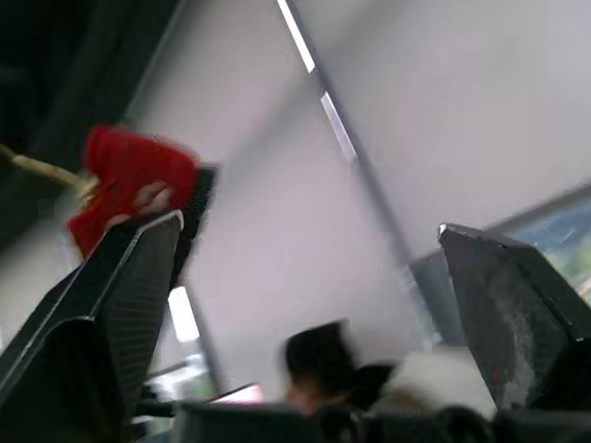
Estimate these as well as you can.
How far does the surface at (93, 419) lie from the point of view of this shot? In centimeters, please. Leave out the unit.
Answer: 6.7
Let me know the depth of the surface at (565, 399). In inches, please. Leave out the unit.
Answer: 2.6
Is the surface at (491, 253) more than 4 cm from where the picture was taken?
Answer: Yes
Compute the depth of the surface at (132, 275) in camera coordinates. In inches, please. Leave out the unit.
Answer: 2.8
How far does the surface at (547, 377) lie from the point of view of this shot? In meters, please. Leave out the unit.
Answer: 0.066
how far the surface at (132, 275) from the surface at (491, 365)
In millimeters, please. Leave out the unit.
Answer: 73
